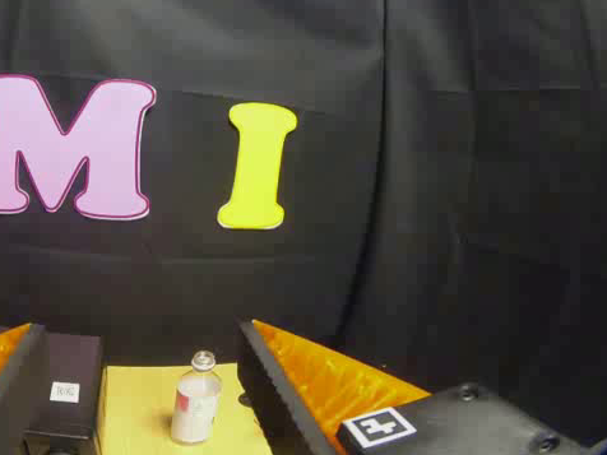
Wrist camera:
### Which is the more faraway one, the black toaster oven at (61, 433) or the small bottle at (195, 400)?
The small bottle

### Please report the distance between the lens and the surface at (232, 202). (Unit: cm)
82.3cm

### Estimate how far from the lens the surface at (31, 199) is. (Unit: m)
0.634m

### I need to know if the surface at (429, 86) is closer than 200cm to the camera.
Yes

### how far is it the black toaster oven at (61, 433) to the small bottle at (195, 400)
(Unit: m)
0.228m

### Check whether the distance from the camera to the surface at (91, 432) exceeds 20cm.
Yes

